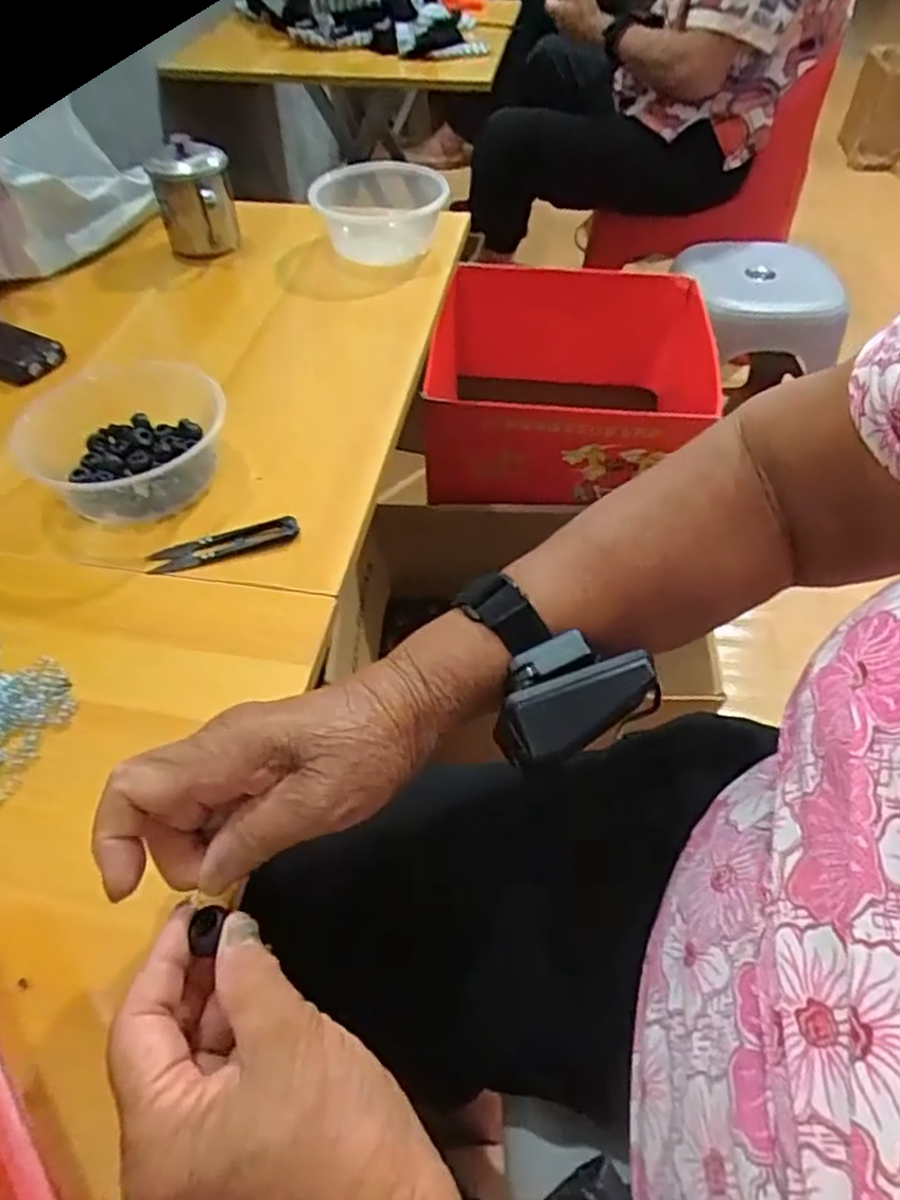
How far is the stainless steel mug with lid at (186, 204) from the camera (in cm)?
75.1
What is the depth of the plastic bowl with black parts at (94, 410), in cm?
53.6
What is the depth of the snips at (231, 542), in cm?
48.4
